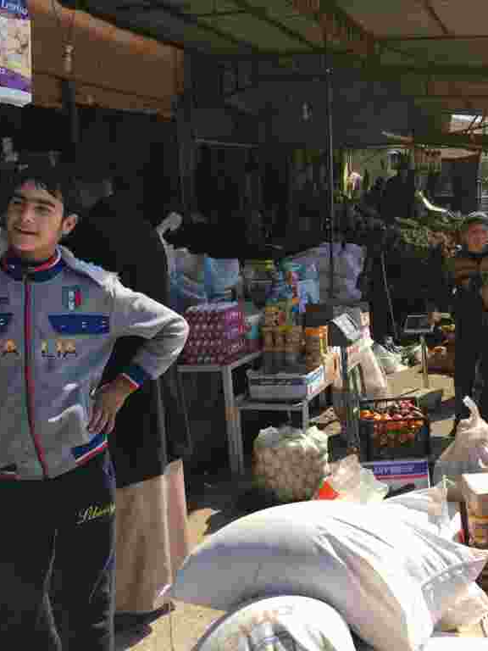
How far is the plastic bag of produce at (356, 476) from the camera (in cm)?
368.9
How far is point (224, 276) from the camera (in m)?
6.086
